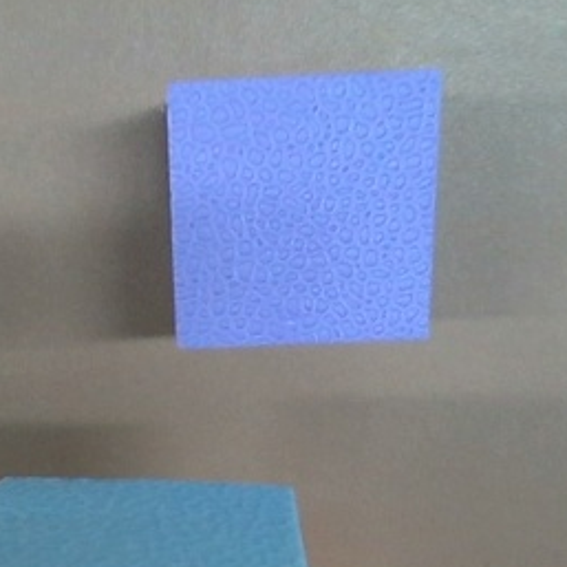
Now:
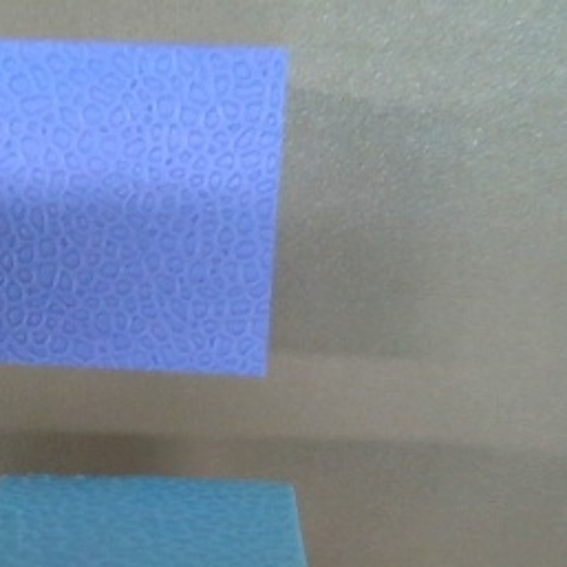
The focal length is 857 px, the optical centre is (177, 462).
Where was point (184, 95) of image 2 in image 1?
[357, 114]
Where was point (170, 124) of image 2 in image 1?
[347, 139]
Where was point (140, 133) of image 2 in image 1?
[321, 148]
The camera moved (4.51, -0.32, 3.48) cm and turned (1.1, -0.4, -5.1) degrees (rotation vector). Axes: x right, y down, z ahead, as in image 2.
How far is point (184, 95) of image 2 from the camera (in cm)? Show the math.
Same point in image 1: (357, 114)
Lens distortion: small
With the camera's turn undone = (357, 114) rotated by (-1.1, 0.4, 5.1) degrees = (391, 150)
Disparity in x = 391 - 184 = 207 px
Pixels from centre = 391 - 177 = 214 px
Depth = (focal length · move right - pixels from centre · move ahead) / disparity = (857 · 4.51 - 214 · 3.48) / 207 = (3865.07 - 744.72) / 207 = 3120.35 / 207 = 15.1 cm
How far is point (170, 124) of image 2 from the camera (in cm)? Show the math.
Same point in image 1: (347, 139)
Lens distortion: small
With the camera's turn undone = (347, 139) rotated by (-1.1, 0.4, 5.1) degrees = (379, 174)
Disparity in x = 379 - 170 = 209 px
Pixels from centre = 379 - 177 = 202 px
Depth = (focal length · move right - pixels from centre · move ahead) / disparity = (857 · 4.51 - 202 · 3.48) / 209 = (3865.07 - 702.96) / 209 = 3162.11 / 209 = 15.1 cm
